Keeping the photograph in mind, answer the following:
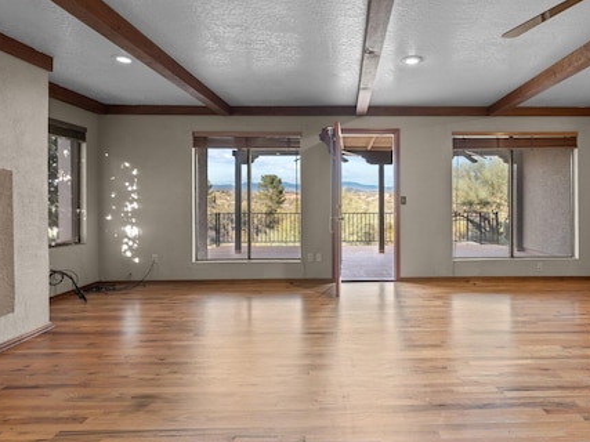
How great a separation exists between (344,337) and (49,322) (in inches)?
106

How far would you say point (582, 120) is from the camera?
5.41m

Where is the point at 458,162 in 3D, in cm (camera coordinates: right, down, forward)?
(241, -87, 591)

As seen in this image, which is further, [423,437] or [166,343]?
[166,343]

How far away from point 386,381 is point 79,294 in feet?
13.2

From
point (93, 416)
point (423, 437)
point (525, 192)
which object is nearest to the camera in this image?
point (423, 437)

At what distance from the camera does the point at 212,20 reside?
2.97m

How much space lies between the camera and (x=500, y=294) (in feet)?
15.8

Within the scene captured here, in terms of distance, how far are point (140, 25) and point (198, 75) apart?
1229 millimetres

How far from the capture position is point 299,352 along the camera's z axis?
3.31m

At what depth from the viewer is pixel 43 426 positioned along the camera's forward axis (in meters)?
2.48

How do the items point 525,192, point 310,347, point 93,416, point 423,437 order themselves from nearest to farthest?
1. point 423,437
2. point 93,416
3. point 310,347
4. point 525,192

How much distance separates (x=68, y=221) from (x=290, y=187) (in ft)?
9.20

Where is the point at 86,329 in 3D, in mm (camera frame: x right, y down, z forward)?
(-1835, 958, 4168)

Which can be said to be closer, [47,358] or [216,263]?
[47,358]

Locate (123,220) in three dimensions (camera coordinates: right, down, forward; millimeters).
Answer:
(-2267, -30, 6107)

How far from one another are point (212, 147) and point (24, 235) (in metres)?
2.74

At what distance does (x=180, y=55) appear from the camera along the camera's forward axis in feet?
12.4

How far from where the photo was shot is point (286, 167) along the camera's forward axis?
19.9 ft

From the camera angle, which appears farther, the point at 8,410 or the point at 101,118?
the point at 101,118

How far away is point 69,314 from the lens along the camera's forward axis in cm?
470

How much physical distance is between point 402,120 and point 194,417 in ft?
14.9

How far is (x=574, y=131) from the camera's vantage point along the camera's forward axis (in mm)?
5426
